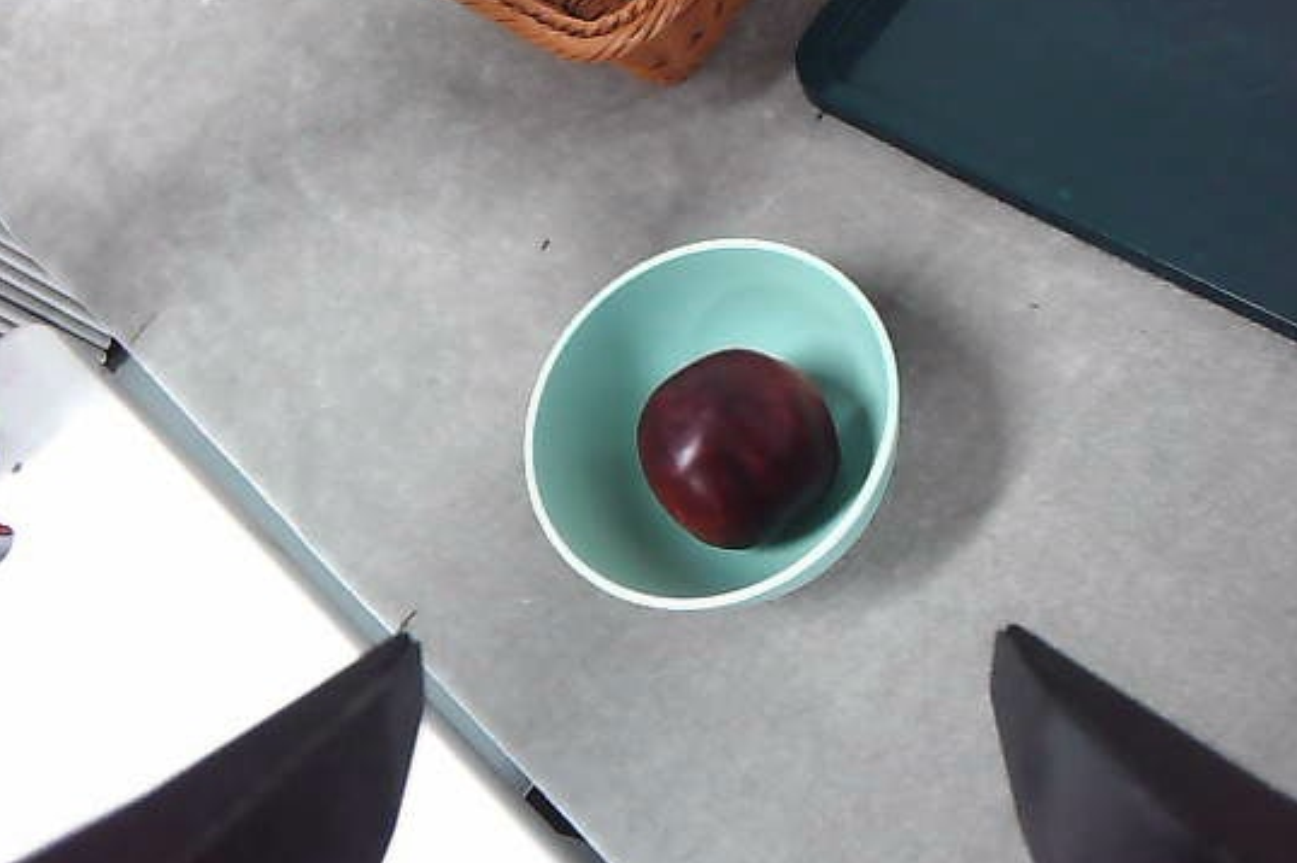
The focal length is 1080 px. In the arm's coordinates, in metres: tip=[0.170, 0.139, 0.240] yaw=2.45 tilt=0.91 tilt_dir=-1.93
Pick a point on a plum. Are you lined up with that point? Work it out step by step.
Plum: at (736, 447)
Spot straight below the gripper: (1003, 844)
Gap right in the image ≈ -0.055 m
Gap up in the image ≈ 0.102 m
Image right, in the arm's axes = (cos(yaw), sin(yaw)) = (cos(2.45), sin(2.45)) = (-0.770, 0.638)
Image up, in the arm's axes = (-sin(yaw), cos(yaw)) = (-0.638, -0.770)
Move = gap right × image right + gap up × image up = -0.055 × (-0.770, 0.638) + 0.102 × (-0.638, -0.770) = (-0.023, -0.114) m
Goal = tip + move = (0.170, 0.139) + (-0.023, -0.114) = (0.147, 0.025) m
Length of the move = √((-0.023)² + (-0.114)²) = 0.116 m
Lined up (within 0.02 m)? 0.116 ≥ 0.02, so no
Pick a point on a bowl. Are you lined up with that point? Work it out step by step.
Bowl: at (579, 396)
Spot straight below the gripper: (1003, 844)
Gap right in the image ≈ -0.109 m
Gap up in the image ≈ 0.130 m
Image right, in the arm's axes = (cos(yaw), sin(yaw)) = (cos(2.45), sin(2.45)) = (-0.770, 0.638)
Image up, in the arm's axes = (-sin(yaw), cos(yaw)) = (-0.638, -0.770)
Move = gap right × image right + gap up × image up = -0.109 × (-0.770, 0.638) + 0.130 × (-0.638, -0.770) = (0.001, -0.170) m
Goal = tip + move = (0.170, 0.139) + (0.001, -0.170) = (0.171, -0.031) m
Length of the move = √(0.001² + (-0.170)²) = 0.170 m
Lined up (within 0.02 m)? 0.170 ≥ 0.02, so no
